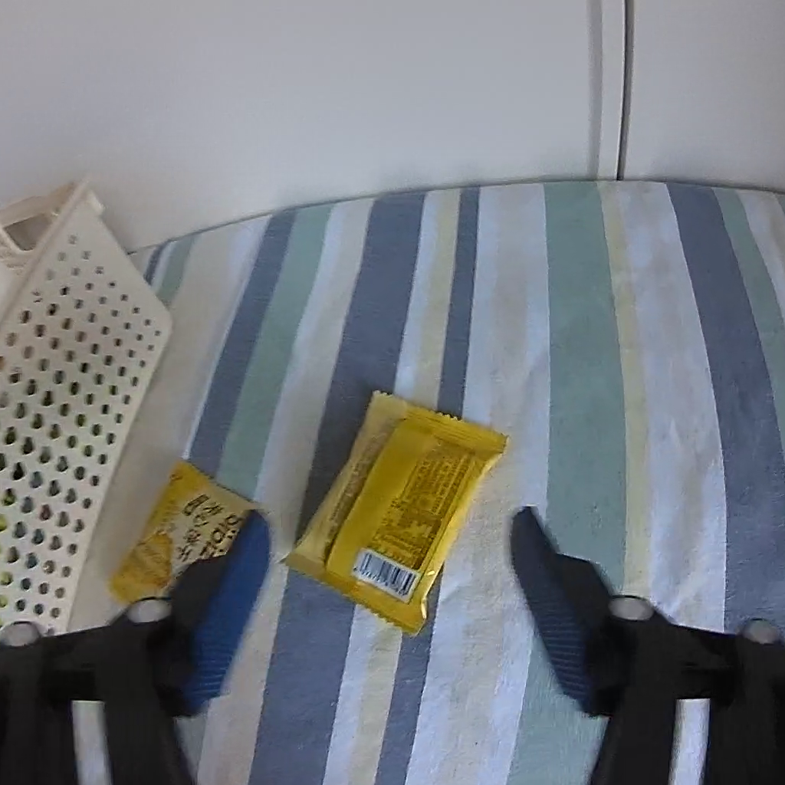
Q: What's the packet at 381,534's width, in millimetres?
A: 46
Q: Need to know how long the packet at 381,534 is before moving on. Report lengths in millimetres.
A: 73
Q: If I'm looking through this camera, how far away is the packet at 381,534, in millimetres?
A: 153
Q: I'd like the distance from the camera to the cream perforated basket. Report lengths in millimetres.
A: 147
